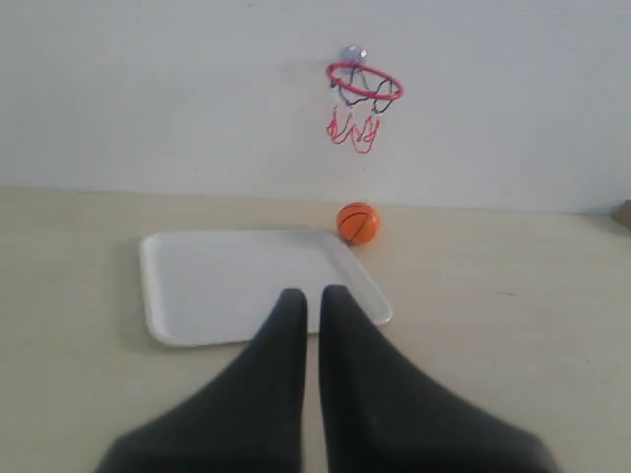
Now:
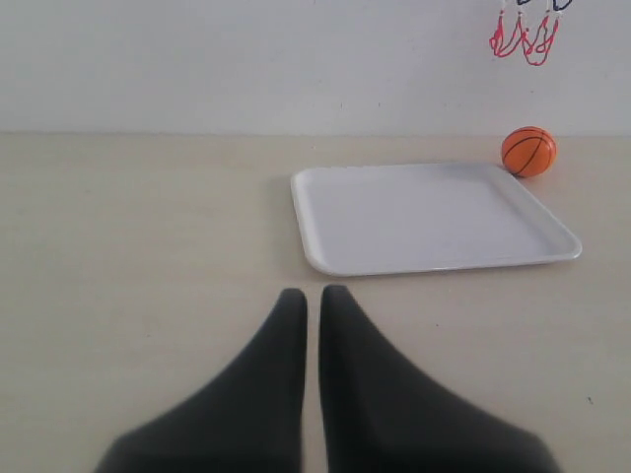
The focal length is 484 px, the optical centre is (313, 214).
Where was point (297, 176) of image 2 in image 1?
[146, 240]
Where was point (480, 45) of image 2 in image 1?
[320, 131]
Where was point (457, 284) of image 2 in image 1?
hidden
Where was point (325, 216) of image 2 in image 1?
[173, 283]
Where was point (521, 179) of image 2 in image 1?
[352, 247]
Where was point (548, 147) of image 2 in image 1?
[373, 221]
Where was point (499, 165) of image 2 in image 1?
[335, 232]
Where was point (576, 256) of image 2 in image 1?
[387, 320]
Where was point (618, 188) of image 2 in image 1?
[426, 257]
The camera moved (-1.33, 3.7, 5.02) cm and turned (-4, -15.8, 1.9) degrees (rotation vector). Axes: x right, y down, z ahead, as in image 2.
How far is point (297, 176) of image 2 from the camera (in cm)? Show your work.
Same point in image 1: (146, 240)
Lens distortion: small
Corrected for the turn = (146, 240) rotated by (4, 15.8, -1.9) degrees = (286, 209)
Parallax in y = 209 - 176 = 33 px
Pixels from centre = 209 - 214 = -5 px
Depth = (focal length * move down - pixels from centre * move ahead) / parallax = (484 * 3.7 - (-5) * 5.02) / 33 = (1790.8 - (-25.1)) / 33 = 1815.9 / 33 = 55.0 cm
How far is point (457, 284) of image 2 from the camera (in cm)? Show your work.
Same point in image 1: hidden, so can't triangulate
Depth ≈ 41.5 cm
